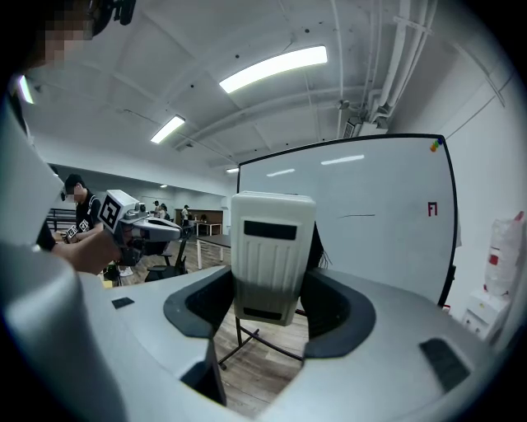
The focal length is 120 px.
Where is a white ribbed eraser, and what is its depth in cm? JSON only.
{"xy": [269, 255], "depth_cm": 7.7}
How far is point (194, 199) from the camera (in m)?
5.686
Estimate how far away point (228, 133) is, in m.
3.287
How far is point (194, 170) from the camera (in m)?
4.648
